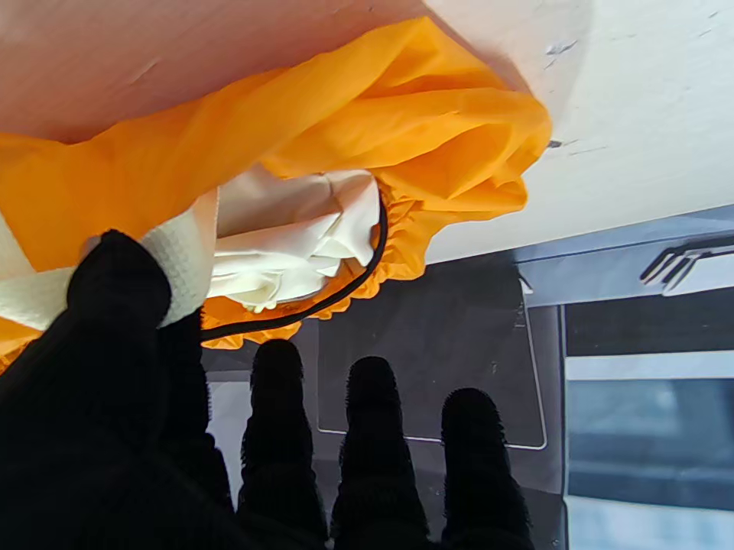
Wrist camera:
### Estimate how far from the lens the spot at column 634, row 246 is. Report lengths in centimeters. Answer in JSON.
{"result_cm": 49.4}

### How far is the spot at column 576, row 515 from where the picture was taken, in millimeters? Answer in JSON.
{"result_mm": 503}

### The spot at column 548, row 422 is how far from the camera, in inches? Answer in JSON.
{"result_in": 20.5}

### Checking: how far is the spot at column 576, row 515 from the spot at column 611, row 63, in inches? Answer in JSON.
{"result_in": 19.1}

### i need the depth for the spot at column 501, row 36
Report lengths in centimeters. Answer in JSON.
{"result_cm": 18.5}

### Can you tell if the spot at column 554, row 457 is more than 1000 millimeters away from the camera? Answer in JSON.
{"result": false}

